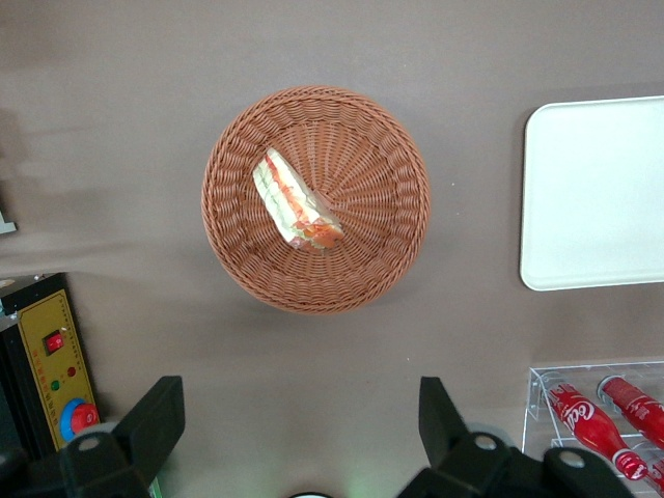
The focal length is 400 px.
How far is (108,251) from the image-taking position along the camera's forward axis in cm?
57.9

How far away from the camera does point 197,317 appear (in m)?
0.606

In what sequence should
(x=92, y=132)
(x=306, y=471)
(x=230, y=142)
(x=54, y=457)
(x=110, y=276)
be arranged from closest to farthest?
1. (x=54, y=457)
2. (x=230, y=142)
3. (x=92, y=132)
4. (x=110, y=276)
5. (x=306, y=471)

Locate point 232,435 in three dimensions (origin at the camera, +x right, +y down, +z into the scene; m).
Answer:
(-0.166, 0.295, 0.654)

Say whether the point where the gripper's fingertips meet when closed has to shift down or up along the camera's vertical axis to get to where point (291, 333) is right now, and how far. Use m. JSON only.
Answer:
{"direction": "down", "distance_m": 0.068}

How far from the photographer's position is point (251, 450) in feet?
2.171

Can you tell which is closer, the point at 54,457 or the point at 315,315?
the point at 54,457

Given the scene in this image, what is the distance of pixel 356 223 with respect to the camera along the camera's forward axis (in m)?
0.563

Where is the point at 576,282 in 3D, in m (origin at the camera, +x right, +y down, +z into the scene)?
(0.363, 0.043, 0.601)

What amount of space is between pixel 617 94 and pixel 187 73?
579mm

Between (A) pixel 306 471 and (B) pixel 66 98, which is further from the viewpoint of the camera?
(A) pixel 306 471

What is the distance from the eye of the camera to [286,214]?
462mm

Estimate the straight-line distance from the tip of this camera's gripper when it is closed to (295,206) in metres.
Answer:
0.319

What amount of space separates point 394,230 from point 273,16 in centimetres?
32.0

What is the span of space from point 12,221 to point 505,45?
2.360ft

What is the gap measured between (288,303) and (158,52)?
1.215 ft

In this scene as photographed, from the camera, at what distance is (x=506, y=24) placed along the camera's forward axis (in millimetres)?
520

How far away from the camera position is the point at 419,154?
0.504m

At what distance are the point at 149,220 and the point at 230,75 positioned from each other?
0.230 metres

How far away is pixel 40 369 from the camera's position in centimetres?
51.6

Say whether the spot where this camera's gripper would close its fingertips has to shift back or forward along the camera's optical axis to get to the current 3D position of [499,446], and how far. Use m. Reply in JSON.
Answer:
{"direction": "back", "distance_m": 0.062}

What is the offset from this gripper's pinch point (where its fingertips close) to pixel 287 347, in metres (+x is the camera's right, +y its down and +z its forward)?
(-0.060, 0.090, 0.456)

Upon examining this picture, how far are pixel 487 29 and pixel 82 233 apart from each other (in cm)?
62.1

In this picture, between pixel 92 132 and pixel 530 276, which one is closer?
pixel 92 132

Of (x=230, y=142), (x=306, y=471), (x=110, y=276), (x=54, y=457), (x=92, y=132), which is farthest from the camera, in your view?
(x=306, y=471)

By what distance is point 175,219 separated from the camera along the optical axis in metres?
0.570

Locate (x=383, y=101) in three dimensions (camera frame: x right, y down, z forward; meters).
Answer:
(0.065, -0.206, 0.539)
